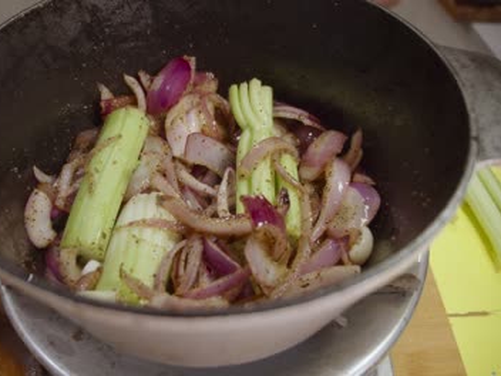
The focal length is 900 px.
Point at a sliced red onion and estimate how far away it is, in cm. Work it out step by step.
Pixel: (205, 221)
Endpoints: (161, 205), (249, 232)
Span in pixels = √((249 - 161)² + (232 - 205)²) = 92 px
True span ≈ 4.9 cm
Distance = focal length × true span / span in pixels = 900 × 4.9 / 92 = 47.9 cm
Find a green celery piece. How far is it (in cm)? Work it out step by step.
Pixel: (106, 183)
Endpoints: (80, 254), (133, 108)
Span in pixels = √((133 - 80)² + (254 - 108)²) = 155 px
True span ≈ 8.8 cm
Distance = focal length × true span / span in pixels = 900 × 8.8 / 155 = 51.1 cm
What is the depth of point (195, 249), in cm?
47.4
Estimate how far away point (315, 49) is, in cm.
53.8
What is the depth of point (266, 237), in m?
0.467
